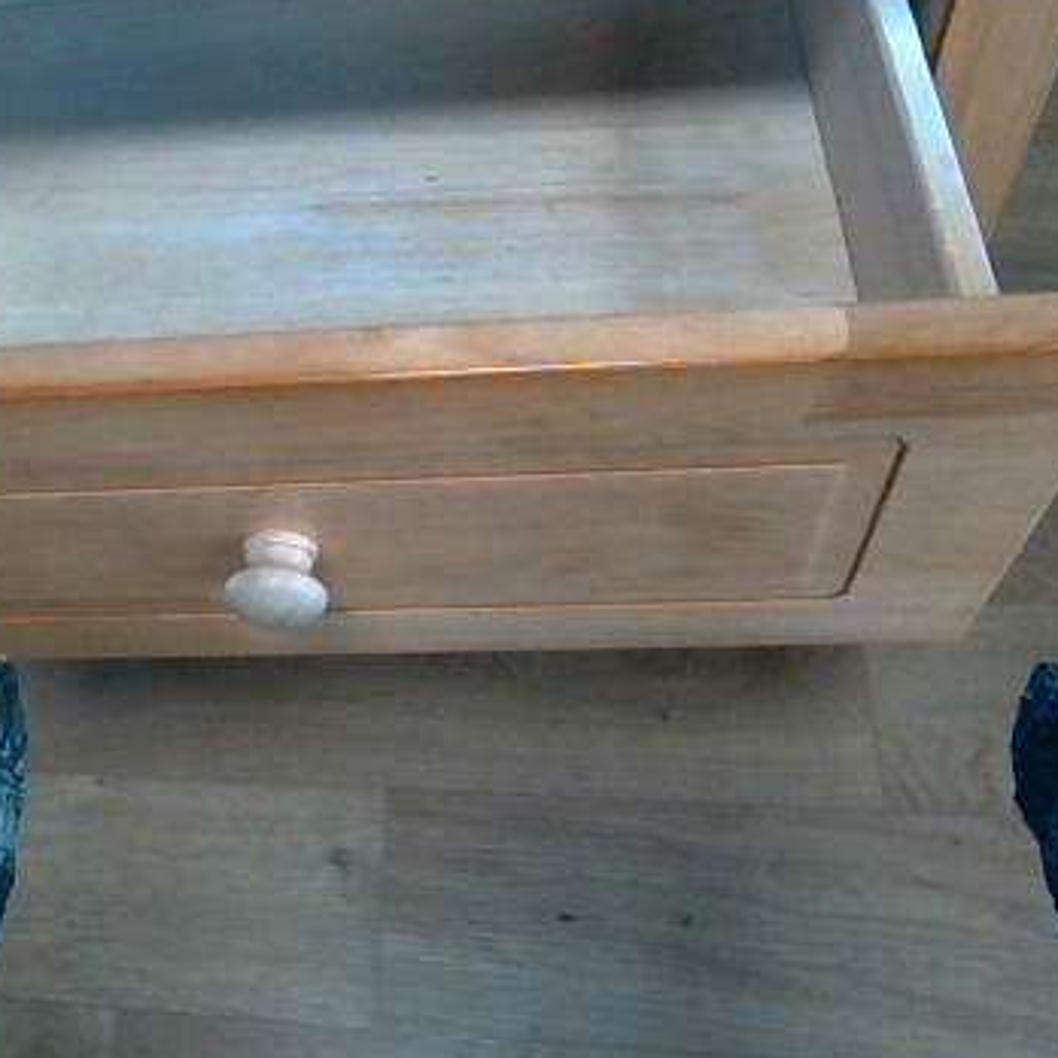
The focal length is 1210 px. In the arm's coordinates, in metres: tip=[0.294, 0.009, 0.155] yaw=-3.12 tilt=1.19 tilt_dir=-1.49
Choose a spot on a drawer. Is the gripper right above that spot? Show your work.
Drawer: at (335, 363)
Going straight down, the gripper lands: below the picture
Gap right in the picture ≈ -0.034 m
Gap up in the picture ≈ 0.117 m
Picture right, in the arm's axes = (cos(yaw), sin(yaw)) = (cos(-3.12), sin(-3.12)) = (-1.000, -0.022)
Picture up, in the arm's axes = (-sin(yaw), cos(yaw)) = (0.022, -1.000)
Move = gap right · picture right + gap up · picture up = -0.034 · (-1.000, -0.022) + 0.117 · (0.022, -1.000) = (0.037, -0.116) m
Goal = tip + move = (0.294, 0.009) + (0.037, -0.116) = (0.331, -0.107) m
Length of the move = √(0.037² + (-0.116)²) = 0.122 m
Lined up (within 0.02 m)? 0.122 ≥ 0.02, so no
